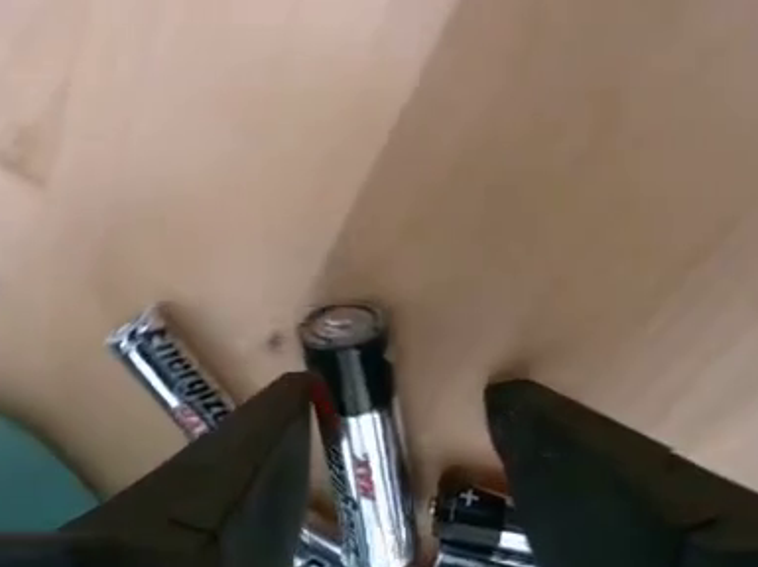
> Sideways adjustment for the silvery-grey battery at <341, 329> in inches?
left by 0.5 inches
> how far away is the silvery-grey battery at <341, 329> from the camera in this shot
Measure in inches.
3.6 inches
> Give the up/down error between the gripper's forward axis and the silvery-grey battery at <341, 329>, measured in the wrist camera view. Measure in inches.
up by 0.7 inches
